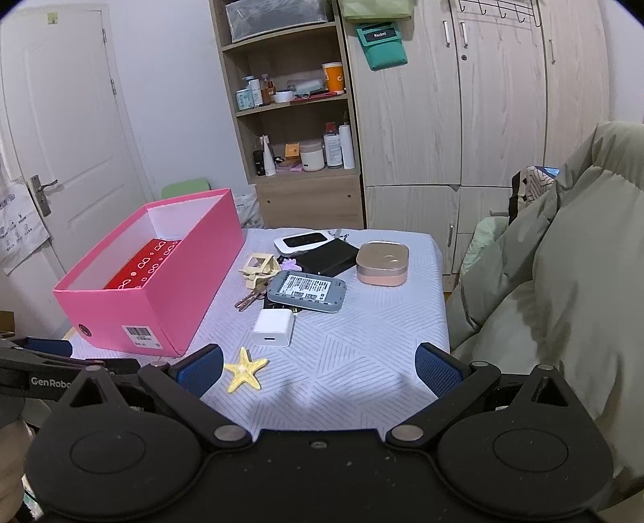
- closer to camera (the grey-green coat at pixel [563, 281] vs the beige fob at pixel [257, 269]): the grey-green coat
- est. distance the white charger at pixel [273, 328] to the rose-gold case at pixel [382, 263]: 0.17 metres
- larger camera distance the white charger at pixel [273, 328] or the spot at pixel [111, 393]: the white charger at pixel [273, 328]
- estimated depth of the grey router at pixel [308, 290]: 0.39 metres
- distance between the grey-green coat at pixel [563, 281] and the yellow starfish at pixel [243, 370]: 0.33 metres
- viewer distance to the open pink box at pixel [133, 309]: 0.29 metres
